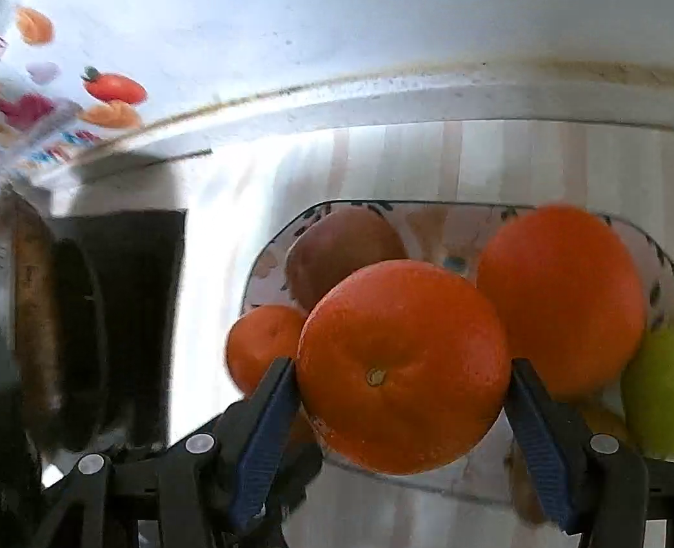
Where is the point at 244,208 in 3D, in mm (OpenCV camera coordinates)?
(-75, -51, 312)

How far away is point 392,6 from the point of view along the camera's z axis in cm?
15.6

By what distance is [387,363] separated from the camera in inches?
3.55

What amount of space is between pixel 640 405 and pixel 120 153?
47.5cm

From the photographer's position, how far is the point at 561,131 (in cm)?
20.1

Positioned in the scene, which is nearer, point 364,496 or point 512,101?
point 512,101

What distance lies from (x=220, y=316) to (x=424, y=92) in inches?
8.77

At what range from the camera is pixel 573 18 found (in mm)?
129

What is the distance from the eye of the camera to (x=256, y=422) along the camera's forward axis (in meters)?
0.083

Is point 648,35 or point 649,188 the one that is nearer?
point 648,35

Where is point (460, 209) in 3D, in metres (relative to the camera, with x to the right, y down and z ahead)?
(0.065, -0.034, 0.201)

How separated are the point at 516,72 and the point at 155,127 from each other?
1.007 feet

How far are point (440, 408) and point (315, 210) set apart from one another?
0.178 meters

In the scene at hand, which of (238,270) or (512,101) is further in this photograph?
(238,270)

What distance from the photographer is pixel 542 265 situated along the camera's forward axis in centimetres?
13.3

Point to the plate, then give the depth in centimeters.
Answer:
[275, 256], 25.9 centimeters

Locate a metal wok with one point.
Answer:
[10, 314]

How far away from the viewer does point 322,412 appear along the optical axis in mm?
97

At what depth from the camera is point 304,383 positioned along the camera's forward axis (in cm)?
10.2
